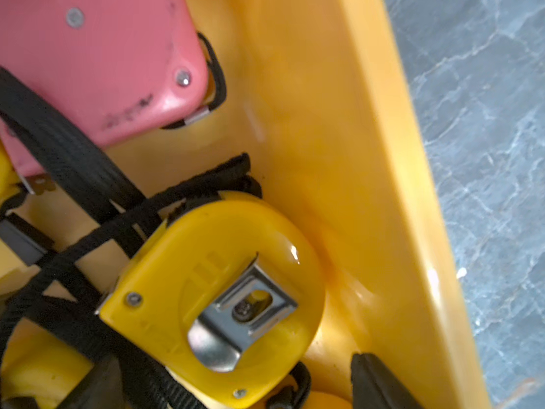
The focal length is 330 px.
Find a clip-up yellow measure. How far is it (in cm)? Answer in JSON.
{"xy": [216, 298], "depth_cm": 8.5}
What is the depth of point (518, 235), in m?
0.122
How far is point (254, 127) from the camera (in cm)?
10.8
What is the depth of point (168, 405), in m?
0.097
